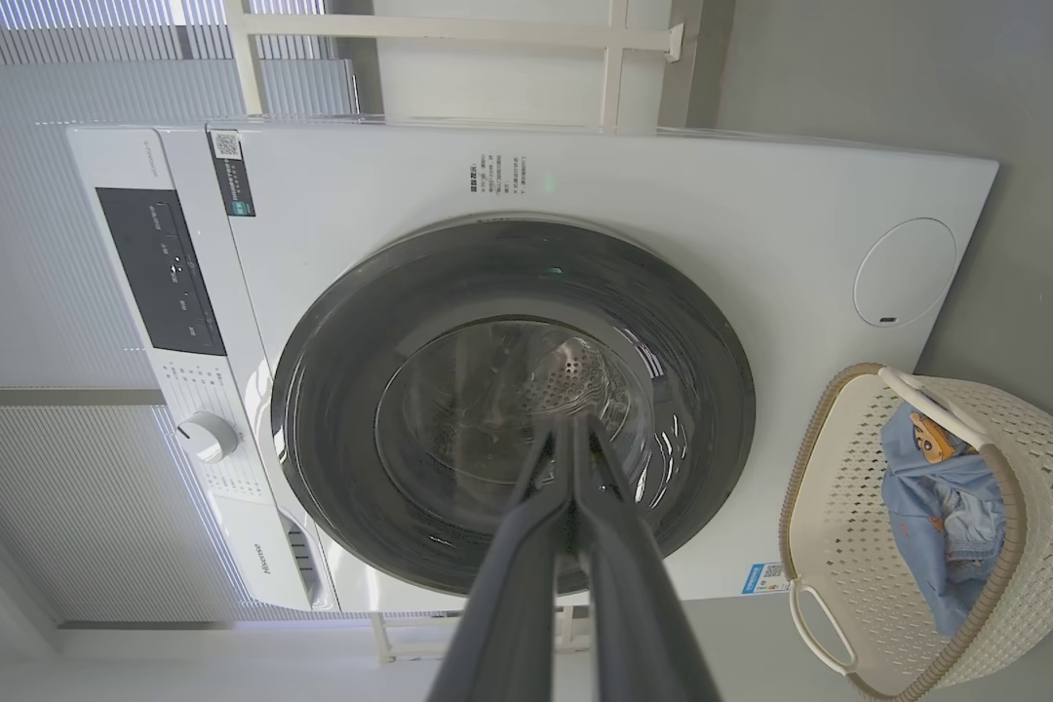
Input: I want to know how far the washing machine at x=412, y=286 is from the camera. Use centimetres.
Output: Roughly 37.0 cm.
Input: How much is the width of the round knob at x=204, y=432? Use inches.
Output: About 2.0 in across.
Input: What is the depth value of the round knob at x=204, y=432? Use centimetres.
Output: Its depth is about 47.7 cm.
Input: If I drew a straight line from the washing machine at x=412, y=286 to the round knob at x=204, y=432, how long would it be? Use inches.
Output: About 11.7 in apart.
